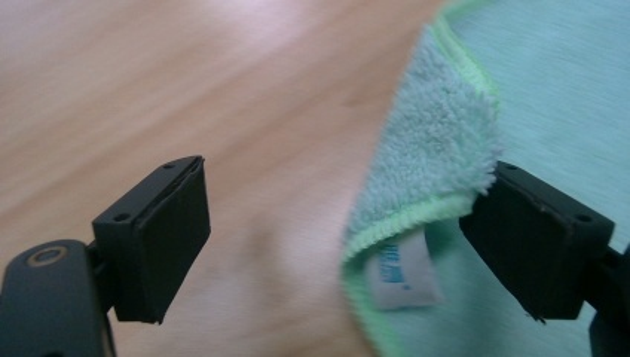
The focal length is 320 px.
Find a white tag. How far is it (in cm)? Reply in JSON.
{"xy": [398, 271], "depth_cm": 9.2}
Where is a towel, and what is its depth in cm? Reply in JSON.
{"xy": [514, 81], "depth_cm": 13.2}
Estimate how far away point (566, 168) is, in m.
0.116
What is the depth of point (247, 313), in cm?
11.3
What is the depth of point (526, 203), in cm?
7.3
